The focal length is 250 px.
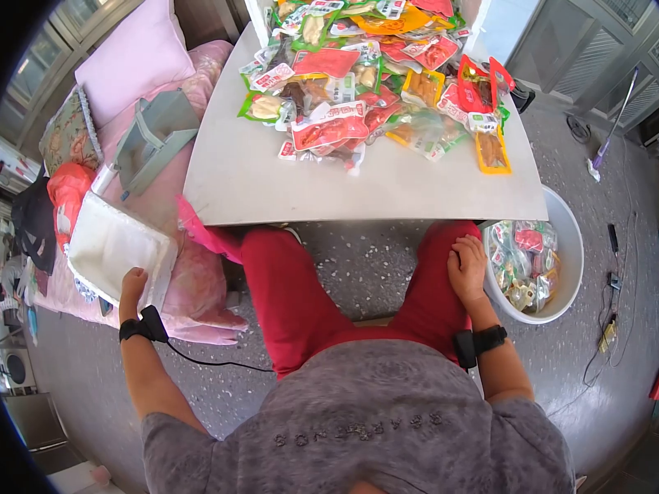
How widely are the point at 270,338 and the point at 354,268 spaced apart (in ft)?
1.591

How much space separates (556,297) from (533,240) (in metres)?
0.255

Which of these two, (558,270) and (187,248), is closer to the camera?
(187,248)

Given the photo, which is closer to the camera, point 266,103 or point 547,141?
point 266,103

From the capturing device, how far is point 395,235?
2.853 ft

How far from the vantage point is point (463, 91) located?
0.397 metres

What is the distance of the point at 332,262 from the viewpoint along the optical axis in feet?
2.896

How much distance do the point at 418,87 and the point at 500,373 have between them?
537 mm

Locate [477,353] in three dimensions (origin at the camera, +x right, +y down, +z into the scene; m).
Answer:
(0.246, 0.183, 0.347)

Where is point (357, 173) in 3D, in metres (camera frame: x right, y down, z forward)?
(0.047, -0.129, 0.430)

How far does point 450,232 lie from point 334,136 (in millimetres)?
280

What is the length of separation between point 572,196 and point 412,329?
1188 millimetres

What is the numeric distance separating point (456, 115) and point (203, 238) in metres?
0.567

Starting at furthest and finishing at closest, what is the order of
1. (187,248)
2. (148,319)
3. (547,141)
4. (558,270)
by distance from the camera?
1. (547,141)
2. (558,270)
3. (187,248)
4. (148,319)

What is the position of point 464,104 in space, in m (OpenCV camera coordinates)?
(0.269, -0.297, 0.403)

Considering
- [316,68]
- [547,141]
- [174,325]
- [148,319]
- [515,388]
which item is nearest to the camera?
[515,388]

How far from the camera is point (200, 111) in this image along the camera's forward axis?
23.22 inches

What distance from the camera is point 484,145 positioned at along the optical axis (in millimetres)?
408

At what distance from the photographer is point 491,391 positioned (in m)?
0.294

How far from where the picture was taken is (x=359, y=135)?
1.361 ft

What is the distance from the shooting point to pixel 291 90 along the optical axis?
1.307ft

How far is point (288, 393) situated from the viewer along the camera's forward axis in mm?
247

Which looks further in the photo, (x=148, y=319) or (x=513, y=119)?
(x=513, y=119)
